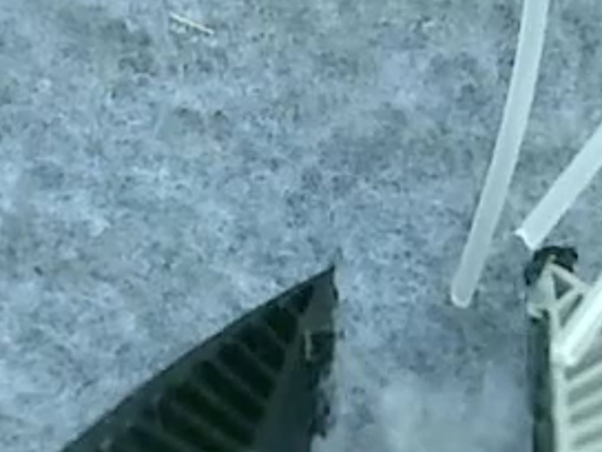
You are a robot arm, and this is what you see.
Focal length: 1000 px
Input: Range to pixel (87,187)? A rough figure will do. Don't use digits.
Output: fourteen centimetres
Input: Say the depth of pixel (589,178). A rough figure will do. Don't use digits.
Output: thirteen centimetres
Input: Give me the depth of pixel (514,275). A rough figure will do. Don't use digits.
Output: thirteen centimetres
